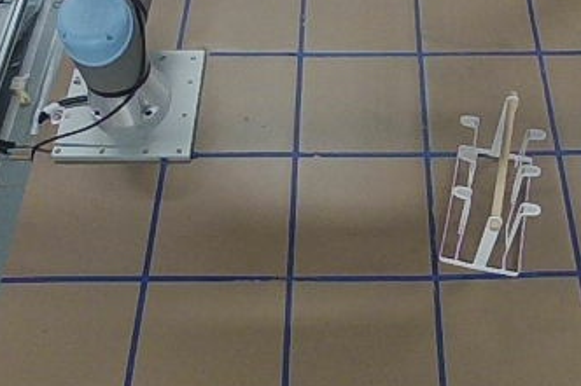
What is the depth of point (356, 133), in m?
1.20
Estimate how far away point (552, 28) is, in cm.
133.1
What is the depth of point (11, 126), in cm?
218.6
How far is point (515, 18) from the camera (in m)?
1.34
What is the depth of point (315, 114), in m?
1.23
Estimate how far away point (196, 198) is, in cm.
114.0
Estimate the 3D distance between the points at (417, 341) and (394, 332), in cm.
3.8
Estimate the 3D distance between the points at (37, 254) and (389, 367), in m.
0.62
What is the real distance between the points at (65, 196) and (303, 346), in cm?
51.1
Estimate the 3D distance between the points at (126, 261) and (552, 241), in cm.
71.9
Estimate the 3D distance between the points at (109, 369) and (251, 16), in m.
0.75
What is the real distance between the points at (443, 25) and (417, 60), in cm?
11.2
